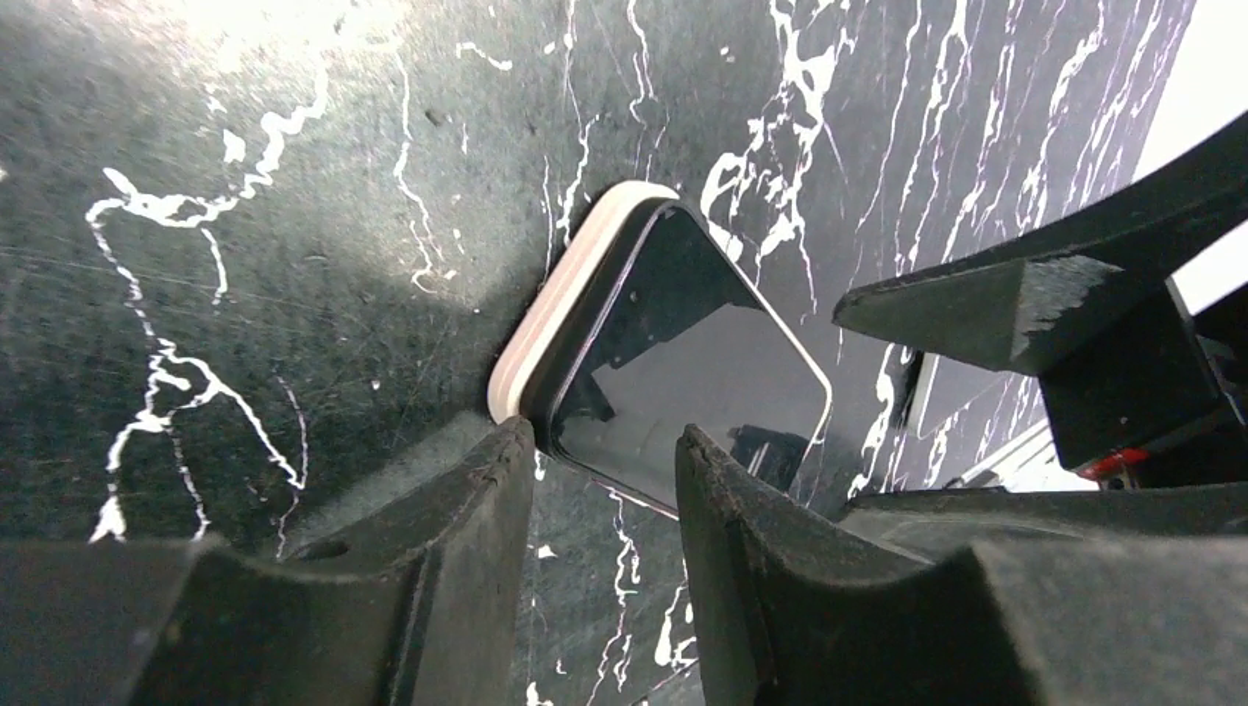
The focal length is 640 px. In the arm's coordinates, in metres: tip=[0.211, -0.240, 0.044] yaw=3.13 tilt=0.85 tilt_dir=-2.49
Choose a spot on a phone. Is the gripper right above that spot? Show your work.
Phone: pixel (652, 349)
Where the gripper would land: (578, 421)
Offset right in the picture ~ 0.026 m
Offset up in the picture ~ 0.011 m
Picture right, in the arm's axes = (cos(yaw), sin(yaw)) = (cos(3.13), sin(3.13)) = (-1.000, 0.012)
Picture up, in the arm's axes = (-sin(yaw), cos(yaw)) = (-0.012, -1.000)
Move = offset right * picture right + offset up * picture up = 0.026 * (-1.000, 0.012) + 0.011 * (-0.012, -1.000) = (-0.026, -0.011) m
New position = tip + move = (0.211, -0.240) + (-0.026, -0.011) = (0.185, -0.251) m
Length of the move = sqrt((-0.026)**2 + (-0.011)**2) = 0.028 m
Lined up (within 0.02 m)? 0.028 >= 0.02, so no
